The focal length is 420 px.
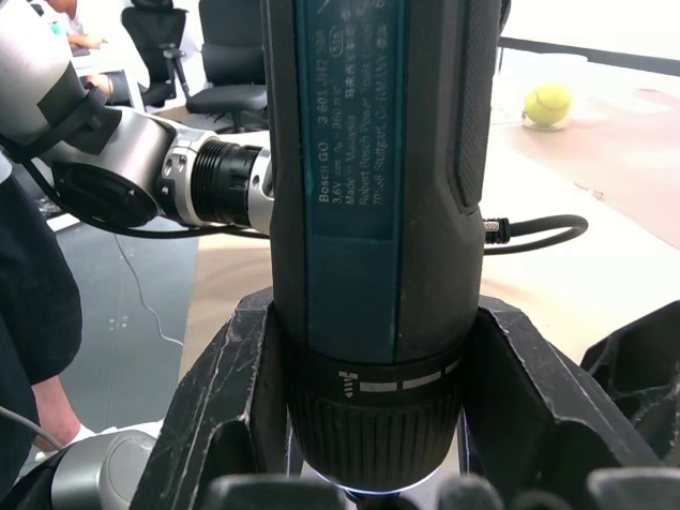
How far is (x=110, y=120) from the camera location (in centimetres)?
25.8

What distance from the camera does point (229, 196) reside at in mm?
260

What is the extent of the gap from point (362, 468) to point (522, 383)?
3.8 cm

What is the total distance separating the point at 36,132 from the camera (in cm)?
23.3

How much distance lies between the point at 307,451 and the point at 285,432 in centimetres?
1.2

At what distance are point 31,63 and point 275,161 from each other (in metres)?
0.223

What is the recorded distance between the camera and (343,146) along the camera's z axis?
6.1 cm

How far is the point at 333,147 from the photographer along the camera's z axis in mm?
61

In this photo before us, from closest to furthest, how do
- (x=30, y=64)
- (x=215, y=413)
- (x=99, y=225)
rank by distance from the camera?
(x=215, y=413) → (x=30, y=64) → (x=99, y=225)

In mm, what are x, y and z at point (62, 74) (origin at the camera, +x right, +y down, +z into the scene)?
(-153, -100, 229)

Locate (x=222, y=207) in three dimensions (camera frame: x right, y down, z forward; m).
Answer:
(-0.074, -0.030, 0.264)

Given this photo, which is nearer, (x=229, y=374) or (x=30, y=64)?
(x=229, y=374)

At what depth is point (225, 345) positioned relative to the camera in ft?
0.224

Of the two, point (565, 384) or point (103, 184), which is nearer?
point (565, 384)

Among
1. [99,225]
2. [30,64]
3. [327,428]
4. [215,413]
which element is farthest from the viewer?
[99,225]

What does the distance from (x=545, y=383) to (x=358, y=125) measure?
0.150 ft

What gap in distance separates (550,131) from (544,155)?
10.3 centimetres

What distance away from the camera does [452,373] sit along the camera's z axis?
75 millimetres

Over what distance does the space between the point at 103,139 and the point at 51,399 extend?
0.815 m

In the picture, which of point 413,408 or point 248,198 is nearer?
point 413,408

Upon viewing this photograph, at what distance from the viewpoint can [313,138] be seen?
62 mm

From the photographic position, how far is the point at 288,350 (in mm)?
79

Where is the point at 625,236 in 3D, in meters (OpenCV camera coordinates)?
(0.241, -0.016, 0.349)
